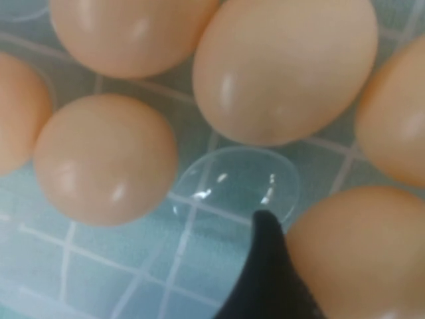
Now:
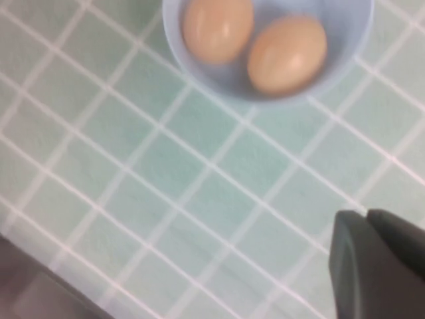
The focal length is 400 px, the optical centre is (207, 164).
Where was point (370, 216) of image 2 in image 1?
on the gripper
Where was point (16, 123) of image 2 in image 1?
out of view
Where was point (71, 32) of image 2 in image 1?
out of view
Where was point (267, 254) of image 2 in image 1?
out of view
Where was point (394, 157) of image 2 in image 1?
out of view
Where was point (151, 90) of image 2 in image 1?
out of view
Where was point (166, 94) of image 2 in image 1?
out of view
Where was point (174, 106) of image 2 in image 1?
out of view
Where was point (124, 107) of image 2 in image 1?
out of view
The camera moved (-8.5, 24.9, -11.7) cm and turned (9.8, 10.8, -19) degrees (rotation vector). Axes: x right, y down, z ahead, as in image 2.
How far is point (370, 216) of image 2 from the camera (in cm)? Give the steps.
Same point in image 1: it moves with the camera, so can't triangulate
Estimated depth ~ 10.9 cm
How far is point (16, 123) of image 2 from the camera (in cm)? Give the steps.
Same point in image 1: out of view, so can't triangulate
Estimated depth ~ 30.2 cm
